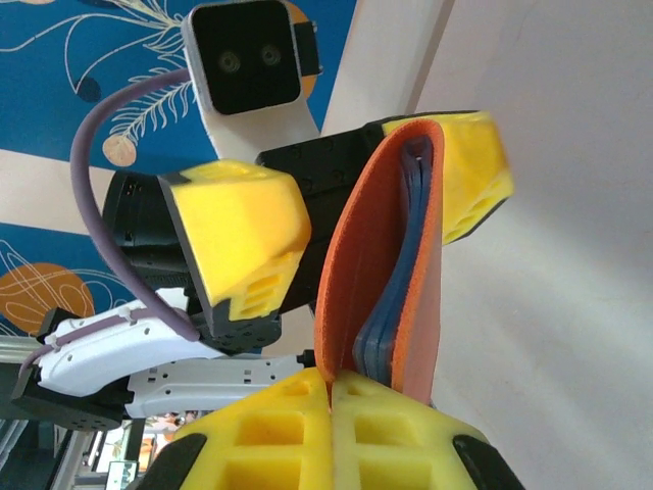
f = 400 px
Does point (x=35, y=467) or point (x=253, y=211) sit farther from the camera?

point (x=35, y=467)

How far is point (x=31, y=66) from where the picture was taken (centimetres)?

55.0 centimetres

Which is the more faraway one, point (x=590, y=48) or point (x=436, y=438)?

point (x=590, y=48)

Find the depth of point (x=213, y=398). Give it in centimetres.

44.3 centimetres

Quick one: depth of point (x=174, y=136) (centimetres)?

63.1 centimetres

